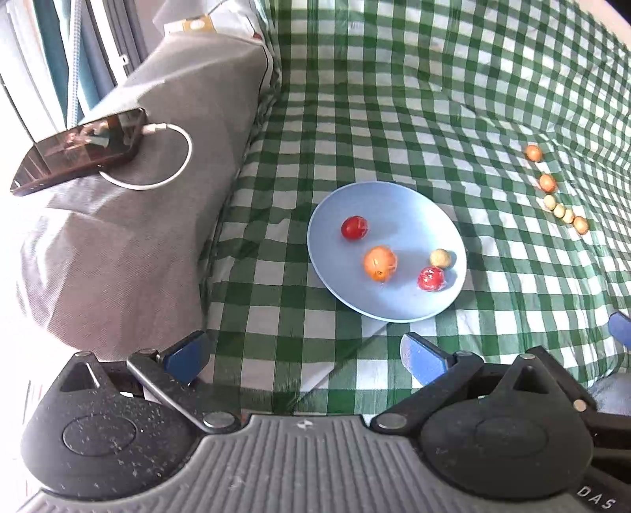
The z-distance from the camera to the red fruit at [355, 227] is 33.8 cm.
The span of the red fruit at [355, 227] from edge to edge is 3.2 cm.
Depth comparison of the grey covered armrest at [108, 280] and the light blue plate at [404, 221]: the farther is the light blue plate.
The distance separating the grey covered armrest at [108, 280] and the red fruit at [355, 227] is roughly 26.3 cm.
